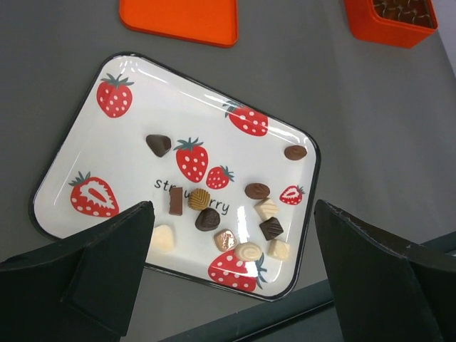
To place the orange box at 206,21 at the white strawberry tray at 105,169, the robot would have to move it horizontally to the left in the image.
To place the dark oval chocolate at 255,190 at the white strawberry tray at 105,169, the robot would have to move it horizontally to the left in the image.
Vertical direction in the photo, the orange box at 206,21 to the dark oval chocolate at 255,190: down.
the on-screen vertical direction for getting the orange box at 206,21 to the white strawberry tray at 105,169 is down
